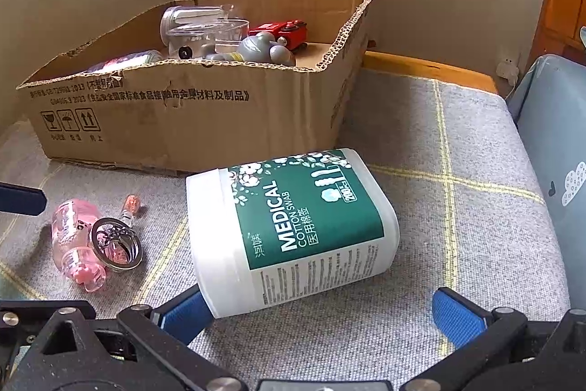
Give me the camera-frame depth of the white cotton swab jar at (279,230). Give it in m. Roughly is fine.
0.12 meters
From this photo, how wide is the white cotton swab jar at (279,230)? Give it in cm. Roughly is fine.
8 centimeters
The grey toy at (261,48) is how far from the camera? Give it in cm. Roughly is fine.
22 centimeters
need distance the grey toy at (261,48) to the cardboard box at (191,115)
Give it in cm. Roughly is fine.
9 centimeters
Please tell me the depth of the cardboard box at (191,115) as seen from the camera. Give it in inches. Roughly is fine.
7 inches
